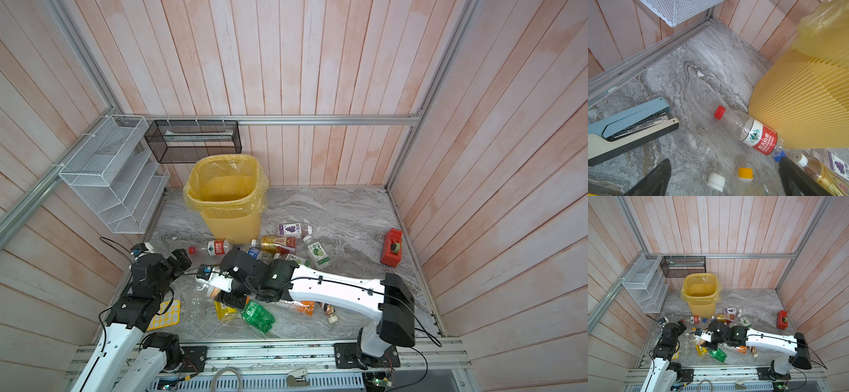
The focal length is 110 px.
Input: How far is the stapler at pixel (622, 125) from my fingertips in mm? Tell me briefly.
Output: 195 mm away.
